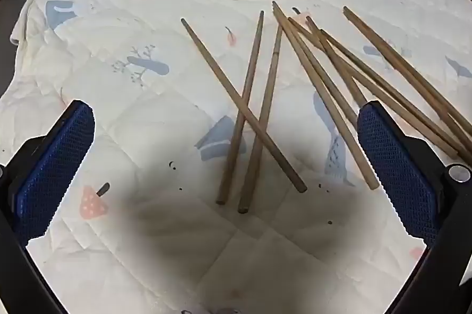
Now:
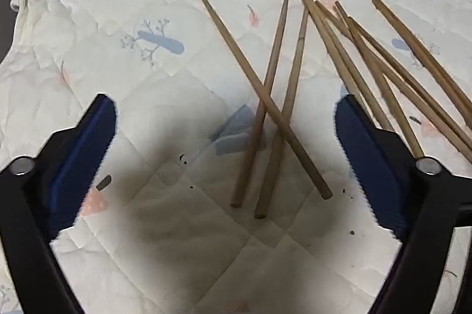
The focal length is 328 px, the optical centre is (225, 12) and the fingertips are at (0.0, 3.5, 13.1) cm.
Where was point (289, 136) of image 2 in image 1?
[266, 140]
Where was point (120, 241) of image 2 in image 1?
[120, 240]
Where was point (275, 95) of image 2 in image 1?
[253, 105]
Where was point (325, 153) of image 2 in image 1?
[300, 153]
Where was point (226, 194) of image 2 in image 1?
[211, 194]
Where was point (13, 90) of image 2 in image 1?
[17, 115]
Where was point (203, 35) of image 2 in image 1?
[186, 57]
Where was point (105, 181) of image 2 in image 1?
[104, 188]
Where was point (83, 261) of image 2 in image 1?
[88, 260]
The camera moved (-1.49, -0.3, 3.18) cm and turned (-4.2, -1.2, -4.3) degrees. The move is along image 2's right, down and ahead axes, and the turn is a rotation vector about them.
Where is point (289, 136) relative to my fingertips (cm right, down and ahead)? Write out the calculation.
In image 1: (266, 140)
Lens distortion: too large to triangulate
Depth ≈ 22.6 cm
Right of the camera ≈ 4.7 cm
Down from the camera ≈ 9.2 cm
Offset = (right, down, depth) − fingertips = (4.7, 9.2, 22.6) − (0.0, 3.5, 13.1) = (4.7, 5.7, 9.5) cm
Between the fingers? no
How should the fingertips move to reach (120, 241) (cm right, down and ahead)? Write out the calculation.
In image 1: (120, 240)
Lens distortion: significant, but it mostly cancels in the depth
With the camera's turn undone = (120, 240) rotated by (4.2, 1.2, 4.3) degrees = (117, 197)
Shift in y = 197 − 241 = -44 px
Pixels from centre = 197 − 12 = 185 px
Depth = (focal length × move down − pixels from centre × move ahead) ÷ shift = (328 × (-0.3) − 185 × 3.18) ÷ (-44) = (-98.4 − 588.3) ÷ (-44) = -686.7 ÷ (-44) = 15.6 cm
Right of the camera ≈ -6.4 cm
Down from the camera ≈ 14.0 cm
Offset = (right, down, depth) − fingertips = (-6.4, 14.0, 15.6) − (0.0, 3.5, 13.1) = (-6.4, 10.5, 2.5) cm
Between the fingers? no
